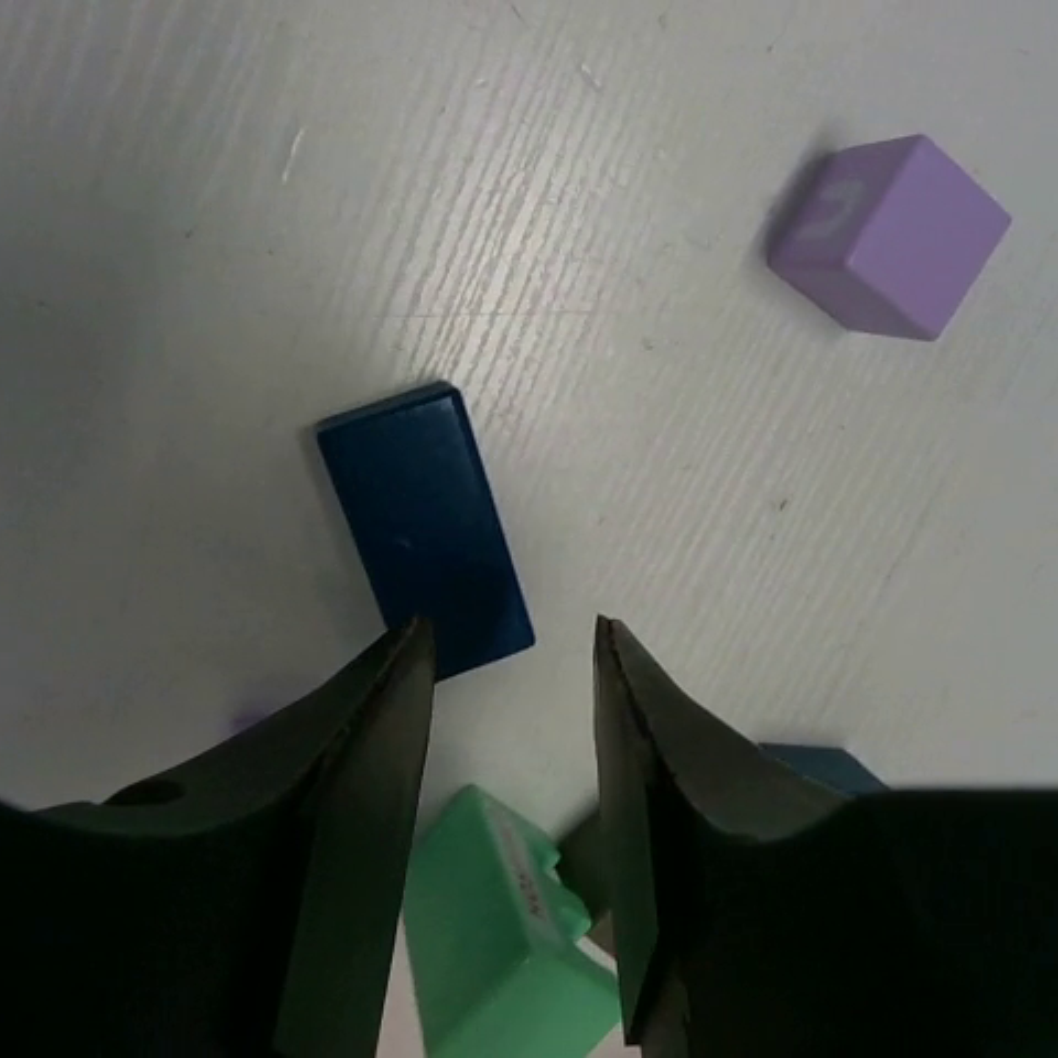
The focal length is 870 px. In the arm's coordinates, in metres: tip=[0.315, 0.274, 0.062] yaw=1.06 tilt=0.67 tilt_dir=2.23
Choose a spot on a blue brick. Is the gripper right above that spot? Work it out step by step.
Blue brick: at (426, 530)
Where the gripper would land: (467, 575)
Error right in the image ~ -0.008 m
Error up in the image ~ 0.010 m
Image right, in the arm's axes = (cos(yaw), sin(yaw)) = (cos(1.06), sin(1.06)) = (0.489, 0.872)
Image up, in the arm's axes = (-sin(yaw), cos(yaw)) = (-0.872, 0.489)
Move = error right * image right + error up * image up = -0.008 * (0.489, 0.872) + 0.010 * (-0.872, 0.489) = (-0.013, -0.002) m
Target = tip + move = (0.315, 0.274) + (-0.013, -0.002) = (0.302, 0.272) m
Length of the move = sqrt((-0.013)**2 + (-0.002)**2) = 0.013 m
Lined up (within 0.02 m)? 0.013 < 0.02, so yes
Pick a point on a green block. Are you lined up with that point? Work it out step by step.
Green block: at (503, 924)
Where the gripper would land: (467, 575)
Error right in the image ~ -0.001 m
Error up in the image ~ -0.061 m
Image right, in the arm's axes = (cos(yaw), sin(yaw)) = (cos(1.06), sin(1.06)) = (0.489, 0.872)
Image up, in the arm's axes = (-sin(yaw), cos(yaw)) = (-0.872, 0.489)
Move = error right * image right + error up * image up = -0.001 * (0.489, 0.872) + (-0.061) * (-0.872, 0.489) = (0.053, -0.031) m
Target = tip + move = (0.315, 0.274) + (0.053, -0.031) = (0.368, 0.243) m
Length of the move = sqrt(0.053**2 + (-0.031)**2) = 0.061 m
Lined up (within 0.02 m)? 0.061 >= 0.02, so no
